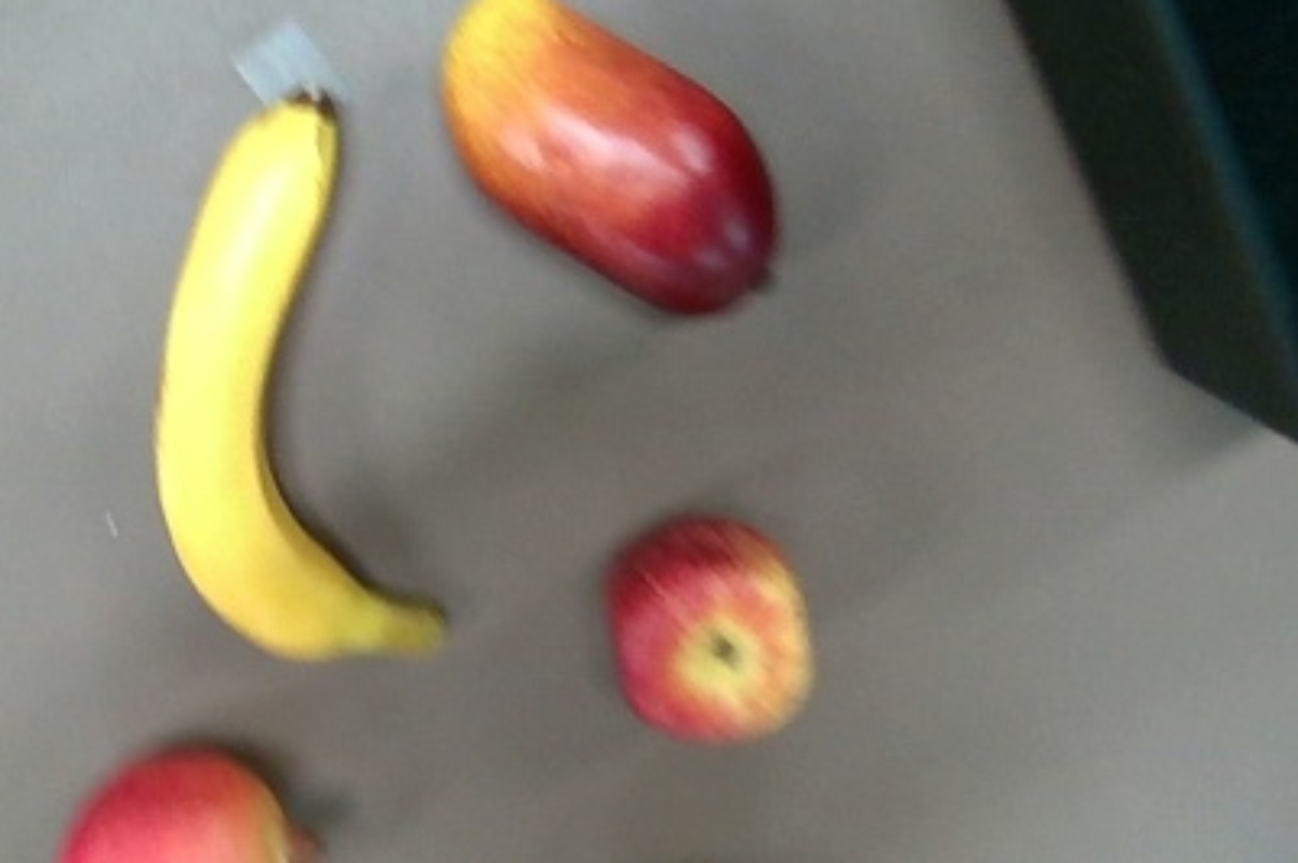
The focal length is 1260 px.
How broad is the small red apple at (705, 598)? Roughly is fine. Tell me briefly.
Best guess: 6 cm.
distance camera the small red apple at (705, 598)
Roughly is fine. Tell me briefly.
I'd say 40 cm.
how far away is the banana at (251, 559) from the camera in this shot
Roughly is fine. Tell me briefly.
It's about 40 cm away.
